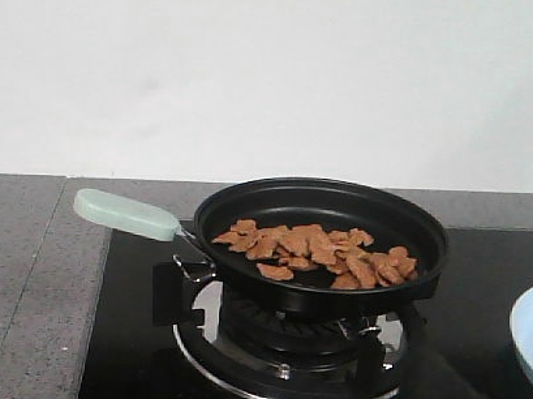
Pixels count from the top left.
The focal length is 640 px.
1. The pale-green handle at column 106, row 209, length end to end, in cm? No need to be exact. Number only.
6
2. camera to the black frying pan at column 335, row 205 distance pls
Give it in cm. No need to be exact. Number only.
49
